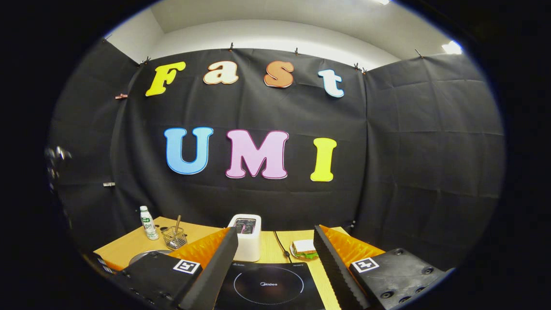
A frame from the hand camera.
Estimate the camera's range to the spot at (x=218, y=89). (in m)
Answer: 0.919
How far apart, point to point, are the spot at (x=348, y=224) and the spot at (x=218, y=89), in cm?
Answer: 146.8
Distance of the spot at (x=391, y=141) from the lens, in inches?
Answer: 34.0
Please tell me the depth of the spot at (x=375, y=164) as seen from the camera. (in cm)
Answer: 96.9
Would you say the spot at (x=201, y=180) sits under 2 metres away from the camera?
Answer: Yes
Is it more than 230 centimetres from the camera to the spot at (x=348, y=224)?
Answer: No
